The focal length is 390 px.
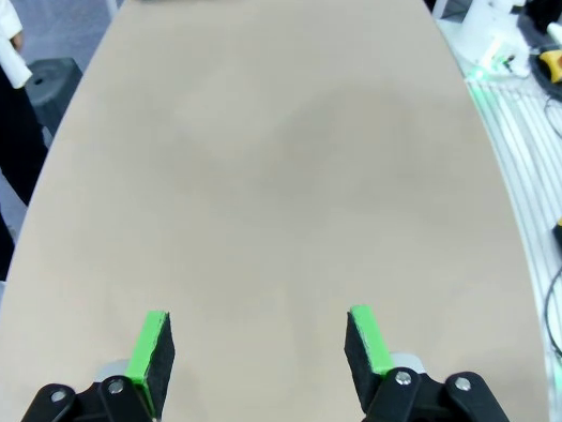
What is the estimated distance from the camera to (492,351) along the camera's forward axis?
1.132 feet

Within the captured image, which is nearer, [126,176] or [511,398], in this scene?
[511,398]

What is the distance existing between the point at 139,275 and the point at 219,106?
244 mm

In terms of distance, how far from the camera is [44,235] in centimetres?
38.3

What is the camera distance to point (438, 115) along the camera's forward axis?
510 mm

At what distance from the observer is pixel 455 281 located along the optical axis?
1.261 feet

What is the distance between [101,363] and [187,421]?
9.9 centimetres

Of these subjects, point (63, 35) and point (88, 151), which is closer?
point (88, 151)

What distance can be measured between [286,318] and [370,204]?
0.16 m

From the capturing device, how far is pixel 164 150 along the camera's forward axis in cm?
44.9

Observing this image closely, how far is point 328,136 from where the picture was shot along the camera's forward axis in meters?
0.47

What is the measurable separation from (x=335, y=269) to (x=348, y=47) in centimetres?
37.4

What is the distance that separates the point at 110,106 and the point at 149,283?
10.59 inches

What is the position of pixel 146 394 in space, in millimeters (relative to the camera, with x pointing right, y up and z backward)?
(-36, -49, -92)

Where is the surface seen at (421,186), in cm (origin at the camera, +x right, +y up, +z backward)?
(16.8, 2.9, -44.4)

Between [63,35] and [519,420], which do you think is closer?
[519,420]

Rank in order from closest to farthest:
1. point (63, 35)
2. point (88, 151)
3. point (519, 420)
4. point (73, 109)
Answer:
point (519, 420)
point (88, 151)
point (73, 109)
point (63, 35)

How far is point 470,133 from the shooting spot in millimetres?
498

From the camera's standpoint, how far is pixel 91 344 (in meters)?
0.33

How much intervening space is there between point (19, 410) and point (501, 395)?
1.587 ft

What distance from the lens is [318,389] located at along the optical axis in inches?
12.70

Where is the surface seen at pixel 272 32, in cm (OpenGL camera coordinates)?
(-1.1, 28.9, -58.4)

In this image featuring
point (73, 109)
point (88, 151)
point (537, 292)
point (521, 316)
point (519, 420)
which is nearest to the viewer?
point (519, 420)
